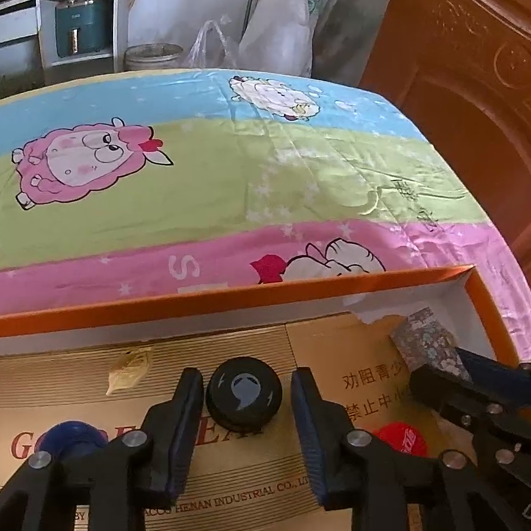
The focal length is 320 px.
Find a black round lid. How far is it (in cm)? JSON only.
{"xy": [245, 390], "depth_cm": 11.9}
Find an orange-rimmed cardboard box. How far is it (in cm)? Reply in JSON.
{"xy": [245, 511], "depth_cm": 10.2}
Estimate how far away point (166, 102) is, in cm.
25.1
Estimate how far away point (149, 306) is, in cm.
11.4
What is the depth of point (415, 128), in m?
0.328
